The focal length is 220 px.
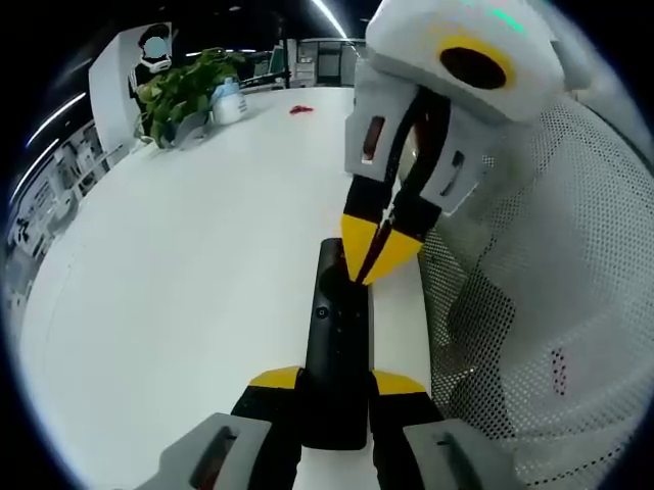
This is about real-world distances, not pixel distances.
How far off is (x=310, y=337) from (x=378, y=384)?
0.193ft

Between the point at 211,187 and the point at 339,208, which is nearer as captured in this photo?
the point at 339,208

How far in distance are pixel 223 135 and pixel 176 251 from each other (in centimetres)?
41.3

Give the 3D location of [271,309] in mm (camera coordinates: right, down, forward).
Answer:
(-50, 35, 153)

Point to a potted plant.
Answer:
[184, 92]

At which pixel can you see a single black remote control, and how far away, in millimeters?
[337, 347], 125 millimeters

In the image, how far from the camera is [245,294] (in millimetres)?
159

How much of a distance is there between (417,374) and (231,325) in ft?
0.449

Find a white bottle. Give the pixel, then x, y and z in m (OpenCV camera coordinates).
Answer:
[229,102], at (-0.313, -0.458, 0.428)

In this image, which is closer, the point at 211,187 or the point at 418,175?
the point at 418,175

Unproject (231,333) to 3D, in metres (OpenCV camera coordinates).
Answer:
(-0.079, 0.051, 0.138)

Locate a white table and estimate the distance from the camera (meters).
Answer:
(184,296), 0.153 meters

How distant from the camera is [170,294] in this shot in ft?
0.501

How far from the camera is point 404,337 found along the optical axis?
14.1 cm

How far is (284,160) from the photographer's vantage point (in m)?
0.301

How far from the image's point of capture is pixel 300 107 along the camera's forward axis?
1.731 ft

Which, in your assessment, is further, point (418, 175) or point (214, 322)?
point (214, 322)

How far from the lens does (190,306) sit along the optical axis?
0.148 m

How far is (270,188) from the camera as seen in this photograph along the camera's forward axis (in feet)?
0.826

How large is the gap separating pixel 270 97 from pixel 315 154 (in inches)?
36.01

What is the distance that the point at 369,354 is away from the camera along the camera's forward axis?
130 mm
